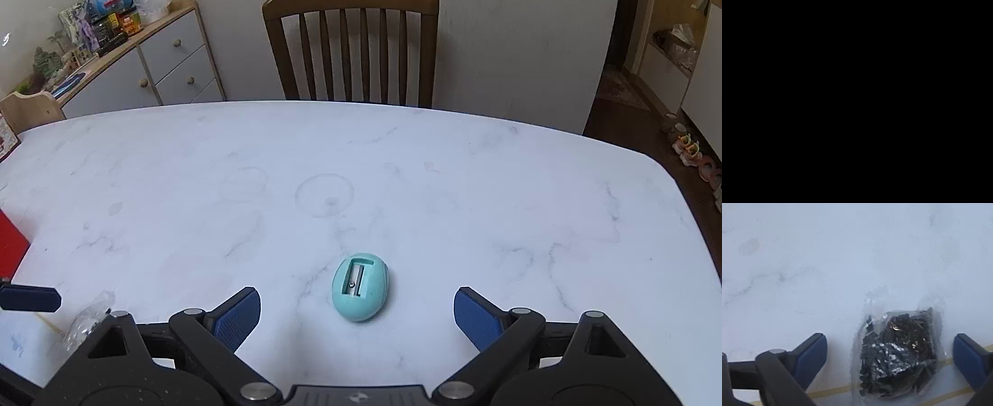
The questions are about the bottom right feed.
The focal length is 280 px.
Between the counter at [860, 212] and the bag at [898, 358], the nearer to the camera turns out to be the bag.
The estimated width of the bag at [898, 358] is 3.9 cm.
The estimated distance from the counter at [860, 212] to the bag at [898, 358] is 14.0 cm.
